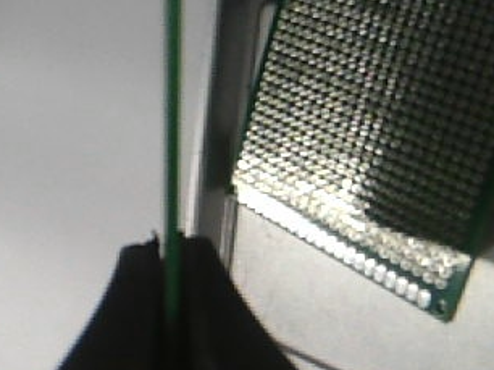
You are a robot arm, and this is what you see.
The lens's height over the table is 15.5 cm.
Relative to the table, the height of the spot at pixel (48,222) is 0.0 cm.
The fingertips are 7.1 cm off the table.
